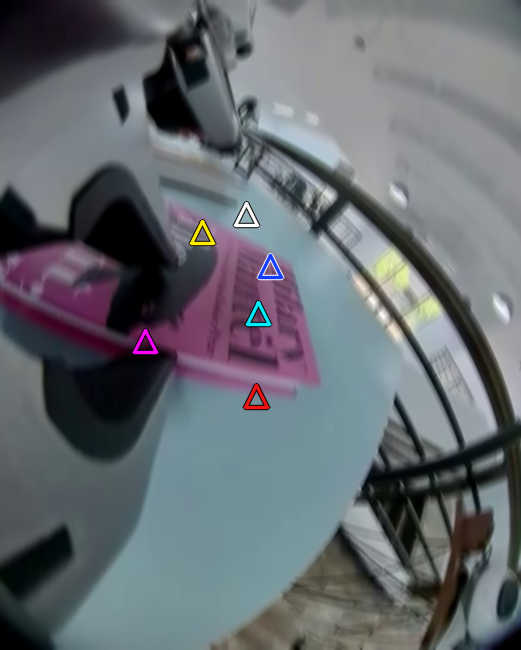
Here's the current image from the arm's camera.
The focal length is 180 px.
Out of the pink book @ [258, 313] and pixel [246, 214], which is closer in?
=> The pink book @ [258, 313]
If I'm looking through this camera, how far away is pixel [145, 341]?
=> 97mm
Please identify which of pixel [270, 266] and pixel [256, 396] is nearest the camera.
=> Pixel [256, 396]
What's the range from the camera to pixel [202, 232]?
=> 150mm
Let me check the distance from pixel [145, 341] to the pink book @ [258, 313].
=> 82mm
